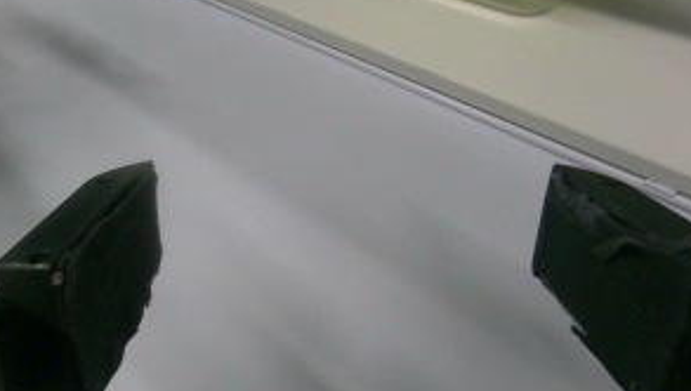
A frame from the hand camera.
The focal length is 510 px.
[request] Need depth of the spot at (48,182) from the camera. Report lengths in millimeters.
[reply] About 226 millimeters
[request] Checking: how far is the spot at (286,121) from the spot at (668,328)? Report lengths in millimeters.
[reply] About 189 millimeters
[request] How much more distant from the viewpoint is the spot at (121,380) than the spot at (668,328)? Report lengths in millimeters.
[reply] About 98 millimeters
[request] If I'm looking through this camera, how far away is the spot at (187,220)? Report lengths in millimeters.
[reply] About 208 millimeters
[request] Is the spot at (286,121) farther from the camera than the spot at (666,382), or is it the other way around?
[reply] The spot at (286,121)
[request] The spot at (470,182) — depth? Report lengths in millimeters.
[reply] About 211 millimeters
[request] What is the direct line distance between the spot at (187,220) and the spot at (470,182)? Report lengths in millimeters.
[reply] About 116 millimeters
